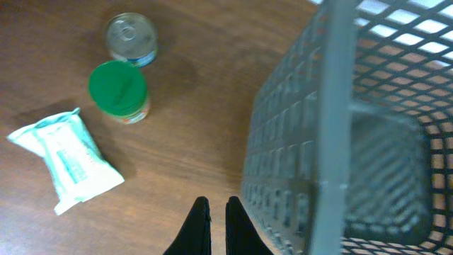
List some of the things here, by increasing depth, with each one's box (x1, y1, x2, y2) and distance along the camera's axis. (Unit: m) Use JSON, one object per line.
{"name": "green lid jar", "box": [88, 61, 150, 124], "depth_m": 0.281}
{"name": "white plastic packet", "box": [7, 108, 124, 215], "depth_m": 0.300}
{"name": "silver metal can", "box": [105, 13, 157, 67], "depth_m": 0.345}

